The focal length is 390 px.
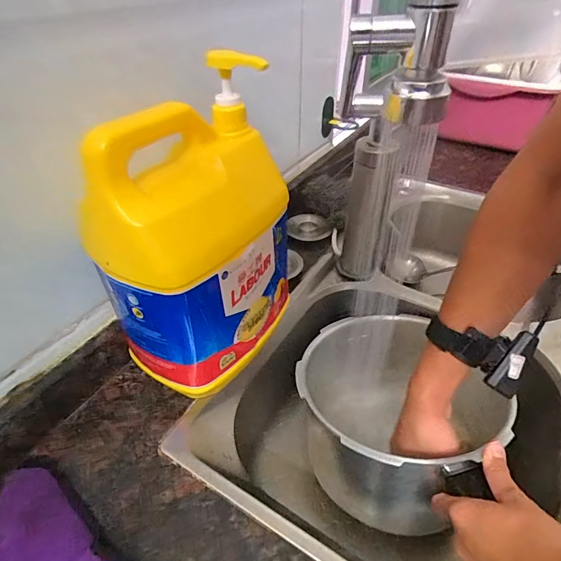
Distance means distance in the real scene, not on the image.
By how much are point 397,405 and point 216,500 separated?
36.7 cm

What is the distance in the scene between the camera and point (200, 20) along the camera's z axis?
0.448 meters

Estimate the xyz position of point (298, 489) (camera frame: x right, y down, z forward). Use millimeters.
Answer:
(27, 307, 565)

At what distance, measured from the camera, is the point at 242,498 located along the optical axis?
0.363m

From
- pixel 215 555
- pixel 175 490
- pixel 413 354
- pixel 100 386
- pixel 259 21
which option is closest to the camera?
pixel 215 555

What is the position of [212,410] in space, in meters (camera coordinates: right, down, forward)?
(-0.078, 0.148, 0.439)

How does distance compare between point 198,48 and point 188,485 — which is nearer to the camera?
point 188,485

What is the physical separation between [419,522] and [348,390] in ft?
0.671

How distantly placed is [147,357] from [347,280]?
1.136 feet

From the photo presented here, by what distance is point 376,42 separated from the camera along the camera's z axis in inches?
11.36

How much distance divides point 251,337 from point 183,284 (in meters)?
0.136

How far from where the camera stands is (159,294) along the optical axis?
319 mm

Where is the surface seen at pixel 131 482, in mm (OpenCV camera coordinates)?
(-145, 196, 374)

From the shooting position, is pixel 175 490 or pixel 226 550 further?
pixel 175 490

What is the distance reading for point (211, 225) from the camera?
0.322m

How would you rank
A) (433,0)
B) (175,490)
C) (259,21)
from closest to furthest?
1. (433,0)
2. (175,490)
3. (259,21)

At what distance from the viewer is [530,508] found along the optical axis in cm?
32.0

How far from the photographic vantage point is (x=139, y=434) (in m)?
0.411

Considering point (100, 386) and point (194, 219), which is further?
point (100, 386)

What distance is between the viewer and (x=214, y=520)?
0.350 metres

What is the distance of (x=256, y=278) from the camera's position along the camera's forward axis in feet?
1.286

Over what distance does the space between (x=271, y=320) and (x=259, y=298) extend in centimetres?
5.5

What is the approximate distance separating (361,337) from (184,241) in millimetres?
392
